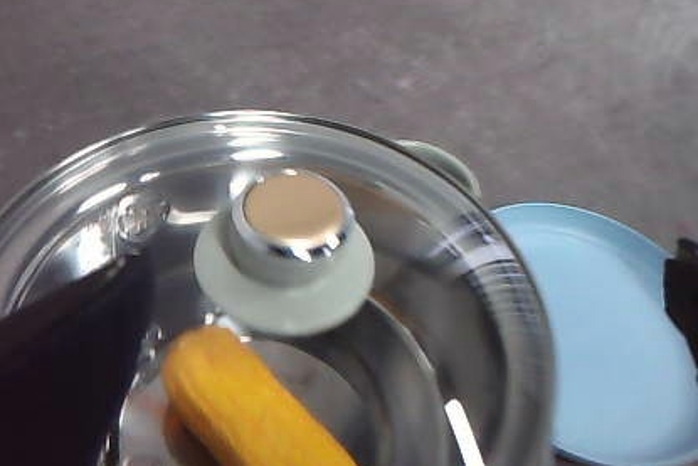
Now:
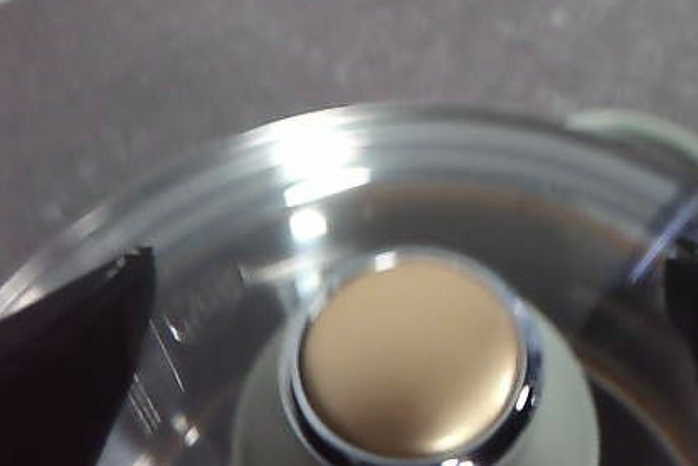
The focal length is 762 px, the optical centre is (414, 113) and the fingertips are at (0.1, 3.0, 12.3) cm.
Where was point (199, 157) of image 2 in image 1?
[171, 118]
